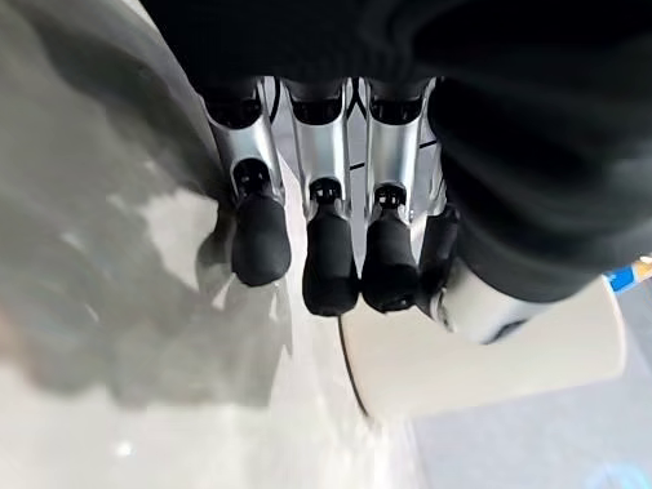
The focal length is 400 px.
**Does the point at x=128, y=213 or the point at x=387, y=241 sit farther from the camera?**
The point at x=387, y=241.

**The point at x=146, y=256 further away than the point at x=378, y=395?**
No.

**In this photo, does the point at x=319, y=293 lie less than 0.046 meters from the point the shot was taken from?**
No.

**If I drew a straight line from the point at x=378, y=395 to the point at x=387, y=241, how long would it be?**
~0.151 meters.

**Checking: how far is the point at x=140, y=470 from my camera right now?**
~0.070 meters.

**Checking: how far is the point at x=319, y=480 from my camera right now?**
~0.145 meters.

**I need the actual distance from the point at x=140, y=470 to the point at x=128, y=213, not the on-screen one.**
~0.046 meters.

